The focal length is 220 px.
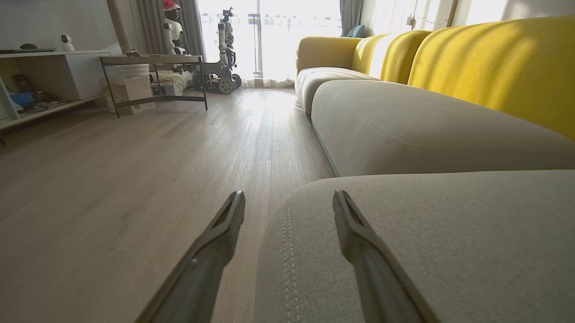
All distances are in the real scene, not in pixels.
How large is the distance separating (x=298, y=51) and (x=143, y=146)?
2013 mm

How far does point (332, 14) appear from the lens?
334.7 centimetres

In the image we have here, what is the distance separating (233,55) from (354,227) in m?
3.376

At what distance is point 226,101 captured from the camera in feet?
8.428

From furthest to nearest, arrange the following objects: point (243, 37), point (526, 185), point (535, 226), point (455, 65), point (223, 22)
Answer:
1. point (243, 37)
2. point (223, 22)
3. point (455, 65)
4. point (526, 185)
5. point (535, 226)

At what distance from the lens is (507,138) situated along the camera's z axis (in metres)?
0.501

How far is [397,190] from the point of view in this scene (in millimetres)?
293

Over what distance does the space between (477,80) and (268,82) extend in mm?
3163

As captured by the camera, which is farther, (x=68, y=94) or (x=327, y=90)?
(x=68, y=94)

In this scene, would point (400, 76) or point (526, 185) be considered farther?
point (400, 76)

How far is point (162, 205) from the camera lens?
84.1 centimetres

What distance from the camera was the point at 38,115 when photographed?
4.496 ft

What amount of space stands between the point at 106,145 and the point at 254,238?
1.273 m

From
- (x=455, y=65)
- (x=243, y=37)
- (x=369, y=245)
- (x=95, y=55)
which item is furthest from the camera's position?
(x=243, y=37)

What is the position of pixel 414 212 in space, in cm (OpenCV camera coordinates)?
(14.4, 5.7, 25.0)

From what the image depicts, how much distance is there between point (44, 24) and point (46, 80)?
0.576 m

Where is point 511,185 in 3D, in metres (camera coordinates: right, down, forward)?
(0.304, 0.033, 0.293)

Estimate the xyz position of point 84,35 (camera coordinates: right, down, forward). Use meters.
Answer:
(-1.989, -1.246, 2.119)

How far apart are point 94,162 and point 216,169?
2.223 feet

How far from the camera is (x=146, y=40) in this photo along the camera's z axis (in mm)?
3101

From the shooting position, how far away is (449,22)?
1.525 meters

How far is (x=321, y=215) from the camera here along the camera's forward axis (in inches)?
10.64

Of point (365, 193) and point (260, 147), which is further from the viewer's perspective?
point (260, 147)
